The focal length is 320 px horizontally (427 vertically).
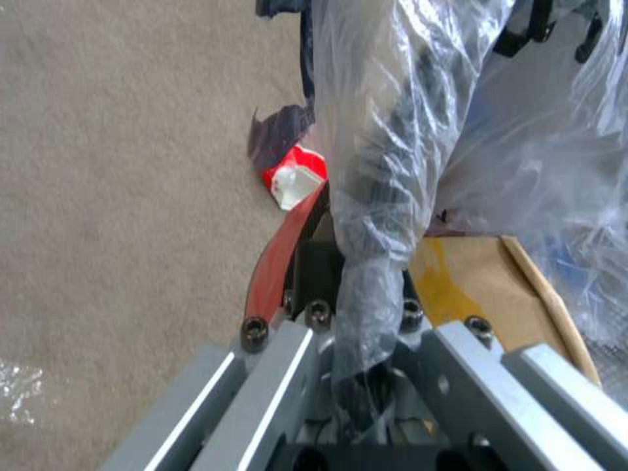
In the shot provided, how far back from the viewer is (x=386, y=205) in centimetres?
9.4

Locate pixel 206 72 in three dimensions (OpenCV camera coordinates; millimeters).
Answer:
(-193, -218, 572)

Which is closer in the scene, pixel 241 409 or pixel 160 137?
pixel 241 409

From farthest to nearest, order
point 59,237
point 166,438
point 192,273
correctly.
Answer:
point 192,273, point 59,237, point 166,438

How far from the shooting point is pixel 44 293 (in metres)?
0.372

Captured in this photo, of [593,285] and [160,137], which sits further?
[160,137]

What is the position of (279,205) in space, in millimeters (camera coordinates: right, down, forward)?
(-66, -42, 604)

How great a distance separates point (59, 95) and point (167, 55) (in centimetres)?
16.7

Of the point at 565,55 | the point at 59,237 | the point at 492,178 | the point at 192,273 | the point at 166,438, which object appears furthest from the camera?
the point at 192,273

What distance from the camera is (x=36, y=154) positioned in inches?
15.59

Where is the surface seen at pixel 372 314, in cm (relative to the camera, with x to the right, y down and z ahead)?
(1.6, 1.7, 8.8)

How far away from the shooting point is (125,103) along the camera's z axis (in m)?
0.475

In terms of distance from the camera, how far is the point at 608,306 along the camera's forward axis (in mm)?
189

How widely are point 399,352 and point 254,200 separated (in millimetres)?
509

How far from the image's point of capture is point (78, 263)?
39.8 cm

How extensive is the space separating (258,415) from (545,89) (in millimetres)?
170

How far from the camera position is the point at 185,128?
1.725 feet

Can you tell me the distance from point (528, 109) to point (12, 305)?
19.57 inches

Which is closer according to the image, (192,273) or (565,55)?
(565,55)

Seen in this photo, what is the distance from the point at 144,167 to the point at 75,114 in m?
0.096

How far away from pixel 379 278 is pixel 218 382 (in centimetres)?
4.7

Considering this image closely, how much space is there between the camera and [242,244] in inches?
21.48

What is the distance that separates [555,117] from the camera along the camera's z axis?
0.158 metres
